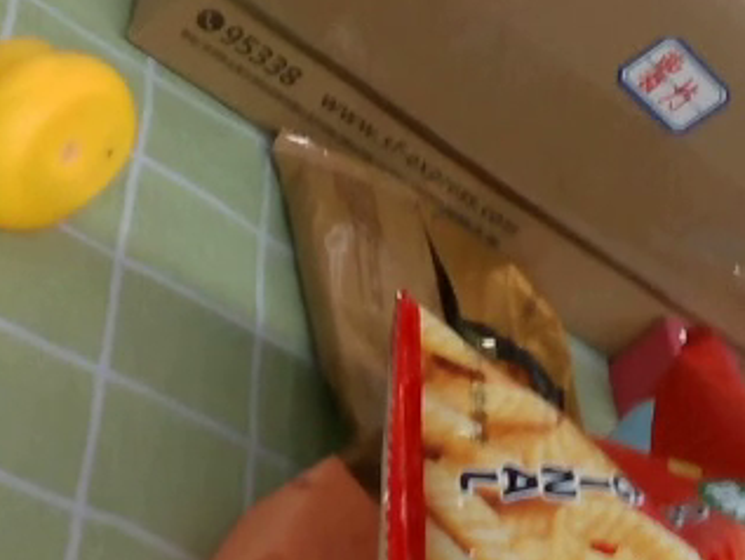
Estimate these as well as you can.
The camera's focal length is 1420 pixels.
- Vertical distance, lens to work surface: 240 millimeters
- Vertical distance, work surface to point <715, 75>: 118 millimeters
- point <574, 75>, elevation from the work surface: 87 millimeters
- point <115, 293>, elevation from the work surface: 0 millimeters
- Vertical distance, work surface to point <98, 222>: 0 millimeters
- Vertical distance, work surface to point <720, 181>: 88 millimeters
